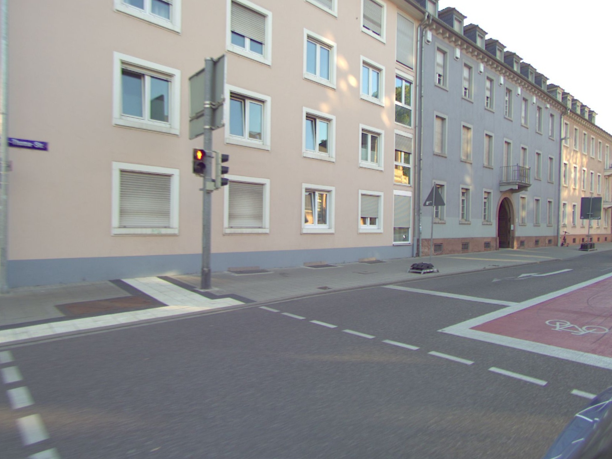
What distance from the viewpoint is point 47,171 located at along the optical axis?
811 cm

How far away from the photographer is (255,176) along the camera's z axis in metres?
12.1

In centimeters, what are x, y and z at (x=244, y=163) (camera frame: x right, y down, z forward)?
(-191, -199, 1179)

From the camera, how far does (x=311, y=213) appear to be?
567 inches

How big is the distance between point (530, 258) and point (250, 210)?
15092 millimetres

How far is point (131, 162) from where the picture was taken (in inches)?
370

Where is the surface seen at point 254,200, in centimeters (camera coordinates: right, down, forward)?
(-165, -88, 1220)

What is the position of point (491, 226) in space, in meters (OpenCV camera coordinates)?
(11.36, -0.19, 24.43)

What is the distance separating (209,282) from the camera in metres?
8.57

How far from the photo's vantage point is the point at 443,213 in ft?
68.1

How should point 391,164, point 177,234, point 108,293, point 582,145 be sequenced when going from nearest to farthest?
point 108,293, point 177,234, point 391,164, point 582,145

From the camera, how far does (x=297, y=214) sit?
43.9 feet

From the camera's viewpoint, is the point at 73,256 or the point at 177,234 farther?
the point at 177,234

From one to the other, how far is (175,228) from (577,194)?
38.6 m

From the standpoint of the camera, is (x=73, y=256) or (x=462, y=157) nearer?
(x=73, y=256)

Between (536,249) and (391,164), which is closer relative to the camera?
(391,164)

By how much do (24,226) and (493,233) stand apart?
2442 cm

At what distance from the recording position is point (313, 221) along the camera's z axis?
14137 millimetres

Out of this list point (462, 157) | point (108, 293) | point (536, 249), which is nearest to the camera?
point (108, 293)

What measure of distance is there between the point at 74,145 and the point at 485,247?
2259 centimetres

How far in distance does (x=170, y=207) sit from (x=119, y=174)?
1564 mm

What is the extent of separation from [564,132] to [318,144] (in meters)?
28.7

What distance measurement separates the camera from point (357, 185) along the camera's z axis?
15.7 m
